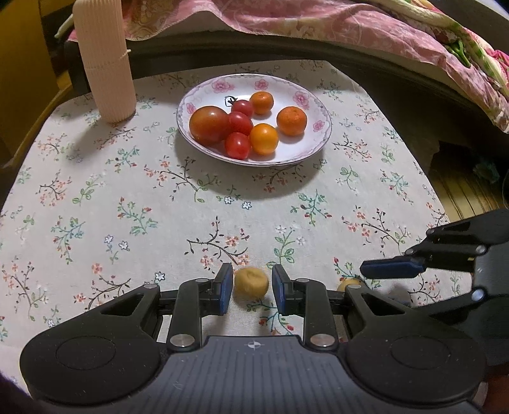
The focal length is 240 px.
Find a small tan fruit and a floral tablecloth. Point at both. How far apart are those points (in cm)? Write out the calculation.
Small tan fruit: pixel (251, 283), depth ≈ 16.4 cm
Floral tablecloth: pixel (127, 191), depth ≈ 22.4 cm
Difference in the image plane ≈ 15.0 cm
Depth difference = 22.4 − 16.4 = 6.0 cm
Straight-line distance = √(difference in the image plane² + depth difference²) = √(15.0² + 6.0²) = 16.2 cm
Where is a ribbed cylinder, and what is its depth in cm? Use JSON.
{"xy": [106, 60], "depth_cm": 19.3}
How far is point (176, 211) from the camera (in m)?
0.220
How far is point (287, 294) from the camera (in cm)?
10.8
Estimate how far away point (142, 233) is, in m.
0.203
